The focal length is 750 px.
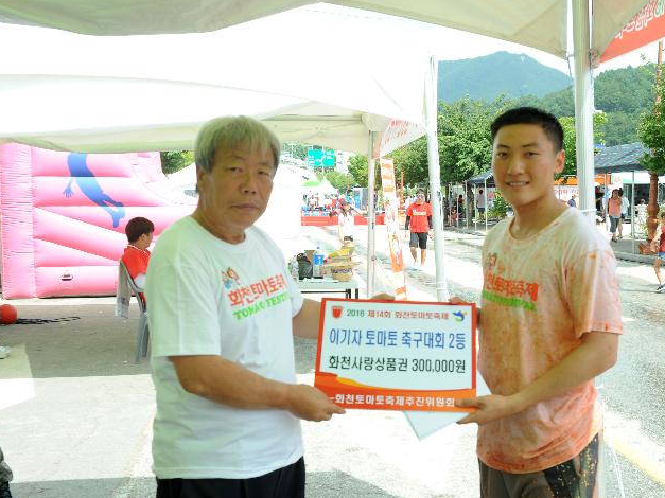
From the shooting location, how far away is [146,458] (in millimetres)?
5355

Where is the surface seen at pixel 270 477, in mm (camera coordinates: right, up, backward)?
(-181, -675, -2211)

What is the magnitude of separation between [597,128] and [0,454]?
203 feet

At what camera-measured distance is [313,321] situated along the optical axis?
104 inches

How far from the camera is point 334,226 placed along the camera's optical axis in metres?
43.2

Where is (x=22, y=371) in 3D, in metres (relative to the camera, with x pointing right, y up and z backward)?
(-3.36, -1.33, -8.32)

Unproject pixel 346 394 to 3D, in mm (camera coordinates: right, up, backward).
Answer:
(43, -454, -2324)

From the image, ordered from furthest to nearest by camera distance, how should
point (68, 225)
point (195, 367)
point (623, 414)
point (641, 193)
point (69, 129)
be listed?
point (641, 193)
point (68, 225)
point (69, 129)
point (623, 414)
point (195, 367)

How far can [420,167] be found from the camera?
50.6 meters

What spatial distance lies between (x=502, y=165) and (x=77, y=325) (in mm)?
9874

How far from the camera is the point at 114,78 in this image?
20.5ft

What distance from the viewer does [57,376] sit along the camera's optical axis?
317 inches

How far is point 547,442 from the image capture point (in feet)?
7.37

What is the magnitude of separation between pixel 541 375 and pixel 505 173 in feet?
2.09

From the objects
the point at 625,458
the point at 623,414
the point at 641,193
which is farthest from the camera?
the point at 641,193

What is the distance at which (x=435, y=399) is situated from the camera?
2292 millimetres

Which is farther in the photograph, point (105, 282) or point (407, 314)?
point (105, 282)

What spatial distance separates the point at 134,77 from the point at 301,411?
166 inches

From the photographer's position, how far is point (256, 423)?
215cm

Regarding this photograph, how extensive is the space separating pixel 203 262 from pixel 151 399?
5204mm

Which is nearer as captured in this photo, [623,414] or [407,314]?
[407,314]

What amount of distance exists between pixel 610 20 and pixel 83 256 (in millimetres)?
12036

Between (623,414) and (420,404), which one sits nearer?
(420,404)
